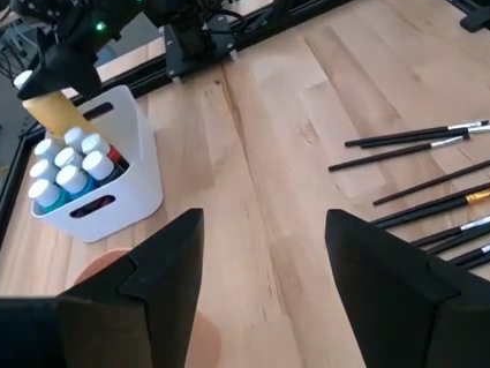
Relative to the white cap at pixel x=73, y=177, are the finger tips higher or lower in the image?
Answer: lower
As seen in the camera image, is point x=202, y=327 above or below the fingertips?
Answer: below
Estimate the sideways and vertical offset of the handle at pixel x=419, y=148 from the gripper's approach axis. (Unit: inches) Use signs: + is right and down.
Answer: (7.1, 2.4)
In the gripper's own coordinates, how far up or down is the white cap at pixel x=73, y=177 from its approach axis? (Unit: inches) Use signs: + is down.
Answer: 3.9
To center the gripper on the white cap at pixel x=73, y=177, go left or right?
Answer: left
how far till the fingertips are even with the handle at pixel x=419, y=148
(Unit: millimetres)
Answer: 269
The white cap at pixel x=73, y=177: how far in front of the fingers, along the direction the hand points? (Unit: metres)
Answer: 0.286
